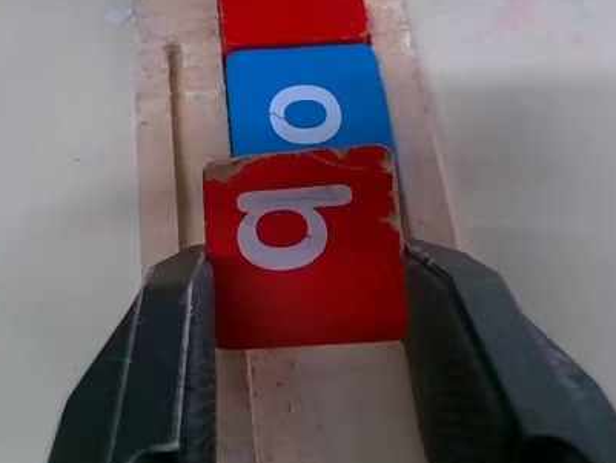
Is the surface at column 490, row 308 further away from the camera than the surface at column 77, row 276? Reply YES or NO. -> NO
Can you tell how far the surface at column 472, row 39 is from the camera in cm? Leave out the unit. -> 13.7
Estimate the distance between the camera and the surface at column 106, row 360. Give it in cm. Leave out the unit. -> 6.6
